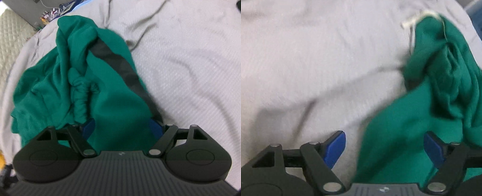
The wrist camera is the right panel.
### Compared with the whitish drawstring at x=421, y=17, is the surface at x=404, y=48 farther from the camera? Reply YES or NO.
NO

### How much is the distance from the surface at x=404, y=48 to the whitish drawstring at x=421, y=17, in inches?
about 5.3 in

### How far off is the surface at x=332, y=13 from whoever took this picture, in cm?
about 26.7 cm

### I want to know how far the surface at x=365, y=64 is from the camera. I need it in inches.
about 10.0 in

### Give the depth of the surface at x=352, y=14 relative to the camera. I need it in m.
about 0.292 m

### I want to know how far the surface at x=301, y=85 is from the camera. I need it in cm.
about 17.6 cm

